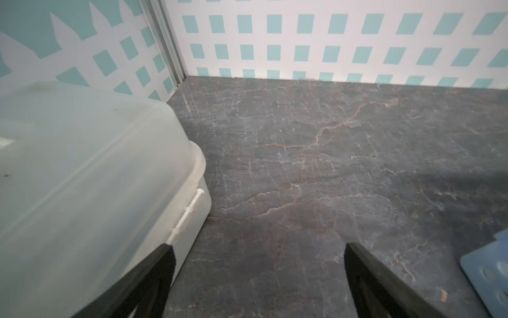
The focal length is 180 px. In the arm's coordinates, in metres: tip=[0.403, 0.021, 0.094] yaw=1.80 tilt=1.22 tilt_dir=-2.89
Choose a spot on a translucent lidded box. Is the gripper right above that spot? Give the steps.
Translucent lidded box: at (82, 178)
Where the gripper would land: (260, 285)
Gap right in the image ~ -0.079 m
Gap up in the image ~ 0.021 m
Image right, in the arm's axes = (cos(yaw), sin(yaw)) = (cos(1.80), sin(1.80)) = (-0.227, 0.974)
Image up, in the arm's axes = (-sin(yaw), cos(yaw)) = (-0.974, -0.227)
Move = gap right * image right + gap up * image up = -0.079 * (-0.227, 0.974) + 0.021 * (-0.974, -0.227) = (-0.003, -0.082) m
Target = tip + move = (0.403, 0.021) + (-0.003, -0.082) = (0.400, -0.061) m
Length of the move = sqrt((-0.003)**2 + (-0.082)**2) = 0.082 m
Lined up (within 0.02 m)? 0.082 >= 0.02, so no
